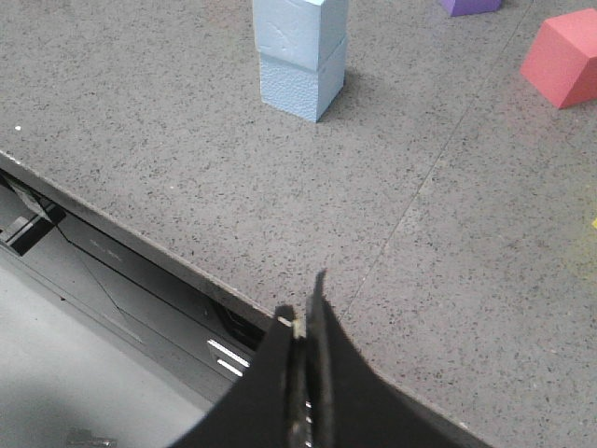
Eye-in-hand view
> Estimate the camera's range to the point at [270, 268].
34.5cm
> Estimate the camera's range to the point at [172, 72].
47.2cm
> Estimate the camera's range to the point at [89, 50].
48.9cm
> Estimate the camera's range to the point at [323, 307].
10.8cm
